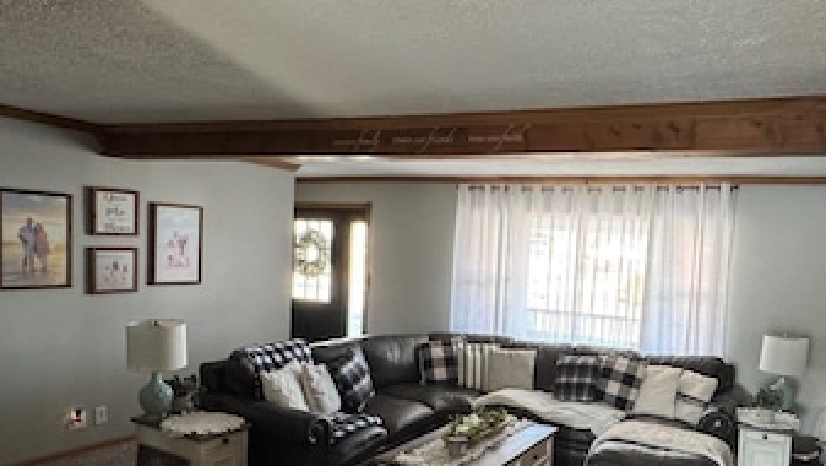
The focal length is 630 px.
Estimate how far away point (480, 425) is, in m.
3.90
